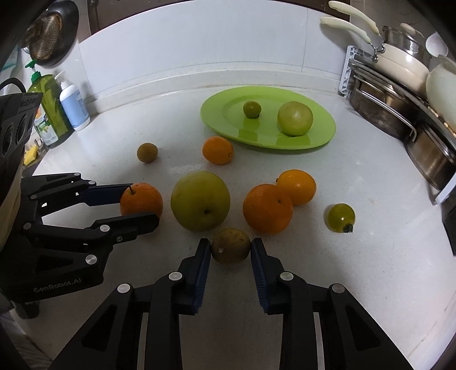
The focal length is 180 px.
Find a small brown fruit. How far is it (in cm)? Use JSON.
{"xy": [231, 249], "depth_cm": 10.9}
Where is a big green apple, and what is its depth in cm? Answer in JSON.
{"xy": [200, 201], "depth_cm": 12.1}
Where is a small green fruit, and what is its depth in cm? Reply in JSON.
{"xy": [252, 109], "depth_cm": 24.0}
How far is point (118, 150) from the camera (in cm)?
23.4
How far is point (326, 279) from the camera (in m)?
0.119
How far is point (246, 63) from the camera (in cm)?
34.0
